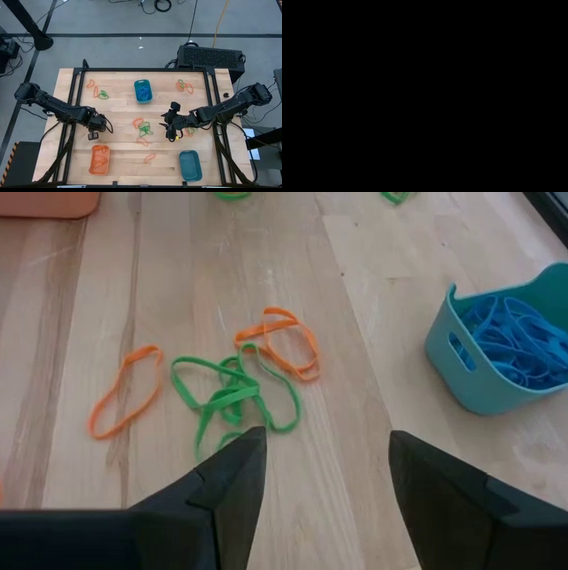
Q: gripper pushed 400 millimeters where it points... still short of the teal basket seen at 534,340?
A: Nope.
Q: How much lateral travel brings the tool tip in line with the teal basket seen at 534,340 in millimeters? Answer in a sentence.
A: The left-right offset of the teal basket seen at 534,340 with respect to the end effector is 183 millimeters right.
